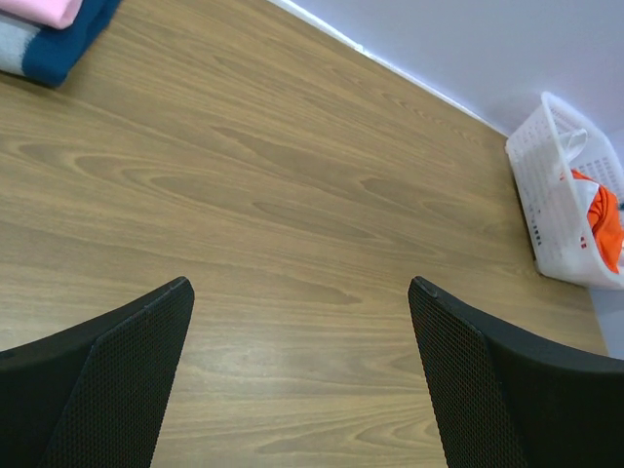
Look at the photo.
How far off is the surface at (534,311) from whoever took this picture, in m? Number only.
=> 0.589
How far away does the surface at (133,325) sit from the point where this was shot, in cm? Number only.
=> 10.2
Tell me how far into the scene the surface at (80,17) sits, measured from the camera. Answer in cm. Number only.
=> 30.2
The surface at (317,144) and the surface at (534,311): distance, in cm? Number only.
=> 42.9
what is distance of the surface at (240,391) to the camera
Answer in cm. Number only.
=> 30.5
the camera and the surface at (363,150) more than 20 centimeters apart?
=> Yes
